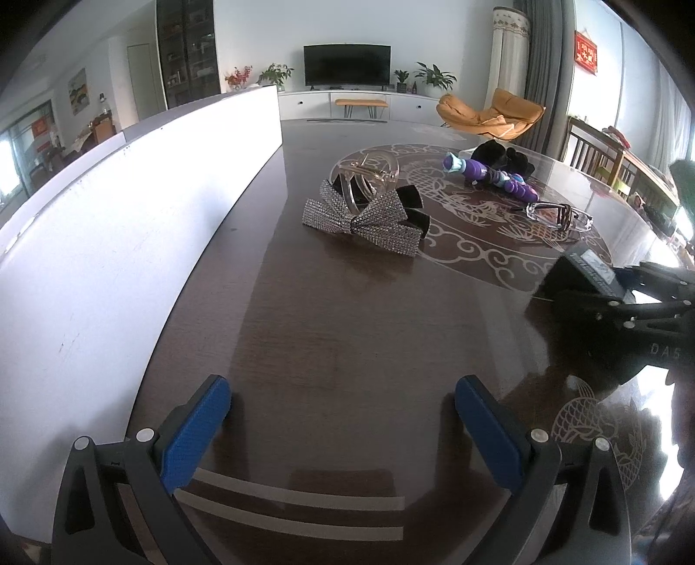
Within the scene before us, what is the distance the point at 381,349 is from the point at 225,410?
81mm

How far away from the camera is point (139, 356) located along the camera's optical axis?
4.55 inches

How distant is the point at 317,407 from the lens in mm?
113

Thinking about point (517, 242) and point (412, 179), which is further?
point (412, 179)

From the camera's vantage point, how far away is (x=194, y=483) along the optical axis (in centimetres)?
8.5

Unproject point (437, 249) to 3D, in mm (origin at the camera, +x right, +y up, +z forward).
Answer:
(72, 40, 188)

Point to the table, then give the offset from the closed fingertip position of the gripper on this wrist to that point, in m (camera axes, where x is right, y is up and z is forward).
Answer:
(348, 326), offset (0.004, 0.022, 0.013)

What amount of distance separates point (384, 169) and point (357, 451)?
29.0 cm

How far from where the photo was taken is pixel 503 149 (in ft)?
0.821

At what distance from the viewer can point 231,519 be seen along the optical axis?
0.076 m

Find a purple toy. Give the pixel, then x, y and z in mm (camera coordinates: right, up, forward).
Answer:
(491, 178), at (176, 144, 252)

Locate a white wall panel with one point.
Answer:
(130, 196)

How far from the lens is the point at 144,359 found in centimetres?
12.0

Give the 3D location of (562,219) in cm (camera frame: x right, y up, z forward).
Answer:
(24.8, 9.3, 21.1)

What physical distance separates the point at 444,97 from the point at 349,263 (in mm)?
2544

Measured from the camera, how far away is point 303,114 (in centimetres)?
243.9

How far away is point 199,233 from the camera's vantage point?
0.579 ft

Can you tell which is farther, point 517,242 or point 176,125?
point 517,242

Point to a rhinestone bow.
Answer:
(361, 217)

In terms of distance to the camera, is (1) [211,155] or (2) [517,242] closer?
(1) [211,155]

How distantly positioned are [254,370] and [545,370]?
16.4 centimetres
